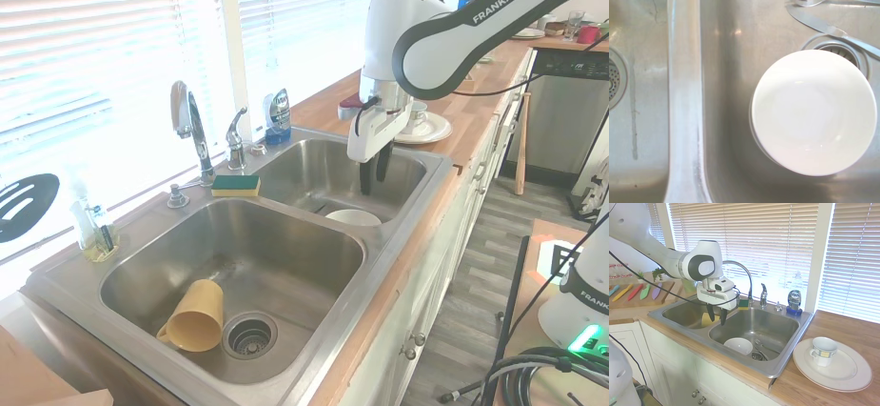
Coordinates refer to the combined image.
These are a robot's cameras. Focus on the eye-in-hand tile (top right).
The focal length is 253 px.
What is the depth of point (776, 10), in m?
0.41
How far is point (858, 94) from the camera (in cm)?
31.6
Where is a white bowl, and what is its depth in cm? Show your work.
Location: (814, 111)
Edges: (757, 84), (871, 141)
Span in pixels = sqrt((871 - 757)**2 + (141 - 84)**2) = 127 px
Physical span ~ 15.2 cm
Distance = focal length * physical span / span in pixels = 253 * 15.2 / 127 = 30.3 cm
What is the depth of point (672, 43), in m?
0.21
